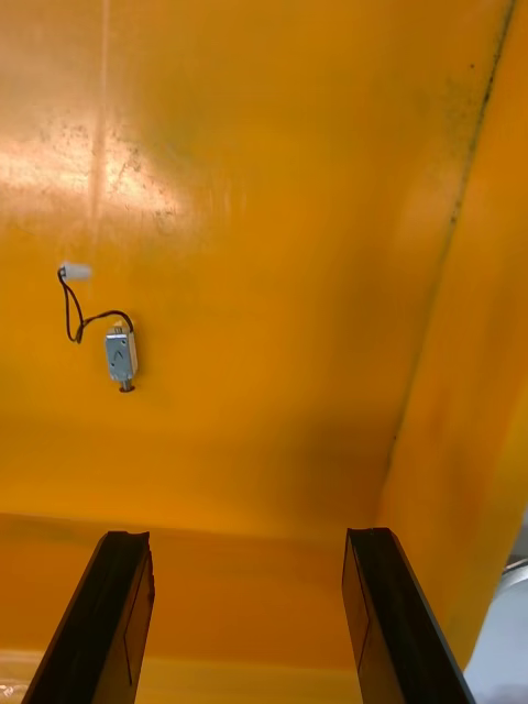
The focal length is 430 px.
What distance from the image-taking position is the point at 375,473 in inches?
8.65

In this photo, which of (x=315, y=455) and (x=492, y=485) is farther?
(x=315, y=455)

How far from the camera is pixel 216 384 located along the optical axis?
20.2cm

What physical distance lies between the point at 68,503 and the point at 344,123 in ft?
0.713

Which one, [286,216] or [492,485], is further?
[286,216]

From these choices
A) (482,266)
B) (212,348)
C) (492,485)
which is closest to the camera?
(492,485)

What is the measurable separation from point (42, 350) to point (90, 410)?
0.116 ft

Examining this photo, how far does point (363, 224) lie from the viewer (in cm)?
18.5

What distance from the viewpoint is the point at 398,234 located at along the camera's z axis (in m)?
0.187

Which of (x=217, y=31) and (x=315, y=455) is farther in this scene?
(x=315, y=455)

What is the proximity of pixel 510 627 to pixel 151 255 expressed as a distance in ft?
0.954

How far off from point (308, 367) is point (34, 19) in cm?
17.5

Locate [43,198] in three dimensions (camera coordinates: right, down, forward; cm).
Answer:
(-8.6, -5.9, 17.6)

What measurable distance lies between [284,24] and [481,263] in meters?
0.119

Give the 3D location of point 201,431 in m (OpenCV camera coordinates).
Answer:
(-0.025, 0.043, 0.208)

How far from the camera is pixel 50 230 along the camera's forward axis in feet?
0.589

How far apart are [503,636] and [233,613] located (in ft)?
0.586

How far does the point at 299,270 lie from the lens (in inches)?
7.45

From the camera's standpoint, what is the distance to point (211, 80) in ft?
0.549

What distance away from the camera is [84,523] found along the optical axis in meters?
0.218

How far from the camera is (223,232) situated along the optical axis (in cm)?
18.3

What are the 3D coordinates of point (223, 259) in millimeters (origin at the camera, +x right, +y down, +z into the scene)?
(-13, -35, 186)

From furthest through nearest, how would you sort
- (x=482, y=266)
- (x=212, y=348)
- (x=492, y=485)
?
(x=212, y=348), (x=482, y=266), (x=492, y=485)
